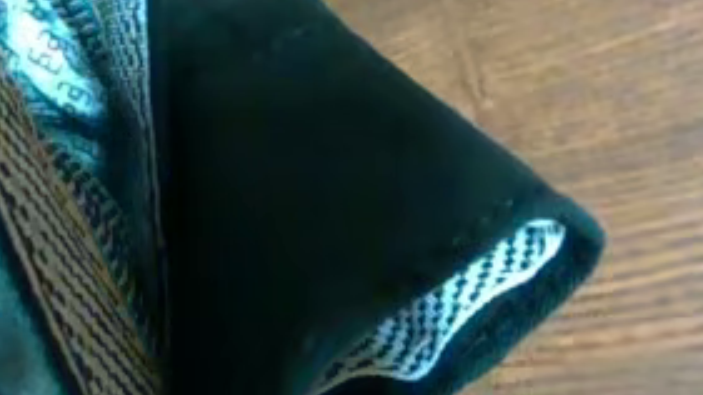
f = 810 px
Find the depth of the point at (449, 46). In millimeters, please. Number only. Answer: 227
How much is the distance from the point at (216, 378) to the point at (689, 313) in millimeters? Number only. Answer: 155
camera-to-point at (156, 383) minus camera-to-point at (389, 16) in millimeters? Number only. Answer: -149
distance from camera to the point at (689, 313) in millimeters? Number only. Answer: 212
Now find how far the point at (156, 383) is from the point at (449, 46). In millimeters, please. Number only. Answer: 163
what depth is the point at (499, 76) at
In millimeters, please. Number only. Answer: 223
